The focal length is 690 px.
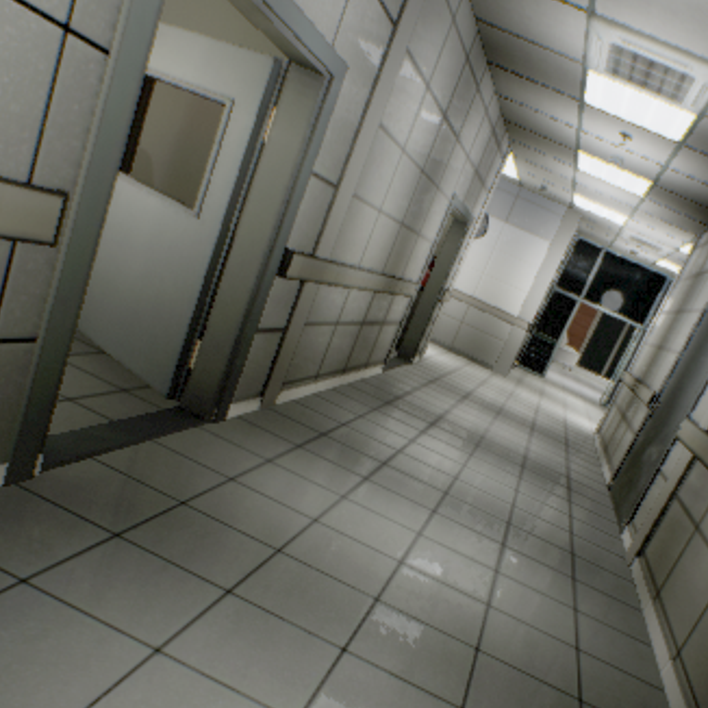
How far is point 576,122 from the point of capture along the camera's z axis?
7.65m

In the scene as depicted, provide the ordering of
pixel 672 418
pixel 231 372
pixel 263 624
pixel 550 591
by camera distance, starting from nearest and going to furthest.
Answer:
pixel 263 624
pixel 550 591
pixel 231 372
pixel 672 418

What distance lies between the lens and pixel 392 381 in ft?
27.3

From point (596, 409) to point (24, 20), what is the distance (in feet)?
47.3

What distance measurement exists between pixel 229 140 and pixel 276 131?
1.06ft

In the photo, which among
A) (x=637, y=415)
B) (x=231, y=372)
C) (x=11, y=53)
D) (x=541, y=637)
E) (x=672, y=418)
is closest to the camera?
(x=11, y=53)

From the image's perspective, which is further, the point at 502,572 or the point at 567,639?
the point at 502,572

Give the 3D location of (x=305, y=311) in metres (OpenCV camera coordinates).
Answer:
(-0.33, -0.25, 5.19)

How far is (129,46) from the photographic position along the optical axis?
261 cm

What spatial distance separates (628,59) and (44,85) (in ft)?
14.0

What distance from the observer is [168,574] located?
260 centimetres

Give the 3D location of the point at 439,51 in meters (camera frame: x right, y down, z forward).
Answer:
(0.69, -2.21, 5.74)

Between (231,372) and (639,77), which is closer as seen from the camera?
(231,372)

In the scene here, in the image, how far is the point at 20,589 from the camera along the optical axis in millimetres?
2221

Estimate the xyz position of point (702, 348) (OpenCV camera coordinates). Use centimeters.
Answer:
(321, -3, 622)

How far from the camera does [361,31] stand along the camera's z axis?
433cm

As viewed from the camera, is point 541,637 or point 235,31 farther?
point 235,31

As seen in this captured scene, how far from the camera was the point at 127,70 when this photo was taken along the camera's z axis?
2638mm

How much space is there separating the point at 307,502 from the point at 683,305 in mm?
6677

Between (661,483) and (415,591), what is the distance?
3037 millimetres

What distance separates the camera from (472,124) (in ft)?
25.3

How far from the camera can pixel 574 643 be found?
10.7 ft

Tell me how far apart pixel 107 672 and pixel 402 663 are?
1111 millimetres
